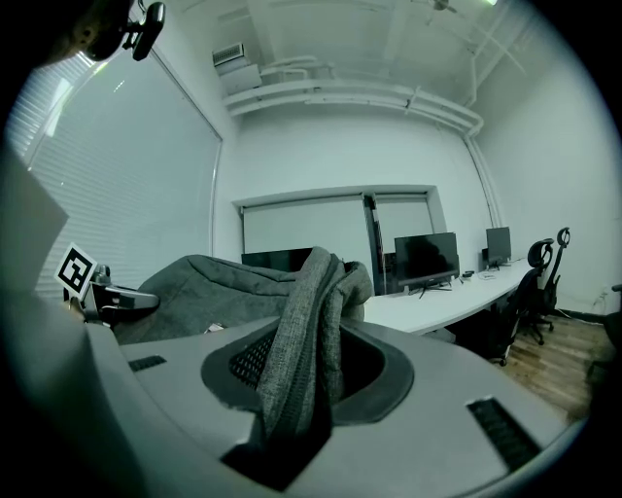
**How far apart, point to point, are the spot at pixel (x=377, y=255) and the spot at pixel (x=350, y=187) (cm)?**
72.2

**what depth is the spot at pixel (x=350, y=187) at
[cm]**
129.8

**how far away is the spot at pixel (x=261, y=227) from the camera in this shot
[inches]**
56.5

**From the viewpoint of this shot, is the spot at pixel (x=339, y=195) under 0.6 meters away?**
No

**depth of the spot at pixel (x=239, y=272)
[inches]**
11.1

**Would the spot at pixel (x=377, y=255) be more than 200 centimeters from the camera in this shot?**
No

